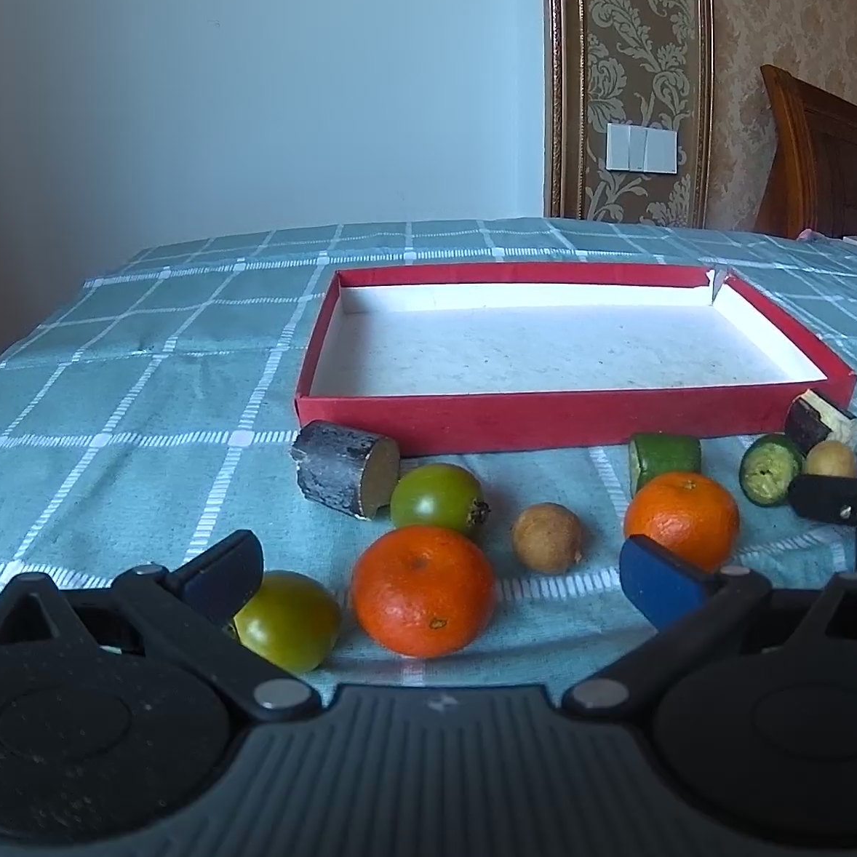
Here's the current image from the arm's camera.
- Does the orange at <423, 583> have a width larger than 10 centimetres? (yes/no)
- no
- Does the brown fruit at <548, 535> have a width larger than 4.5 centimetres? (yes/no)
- no
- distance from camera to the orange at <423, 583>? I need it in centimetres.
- around 15.4 centimetres
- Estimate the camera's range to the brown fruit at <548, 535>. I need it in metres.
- around 0.182 metres
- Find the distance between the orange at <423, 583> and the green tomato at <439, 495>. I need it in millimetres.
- around 42 millimetres
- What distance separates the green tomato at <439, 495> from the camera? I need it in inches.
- around 7.5 inches
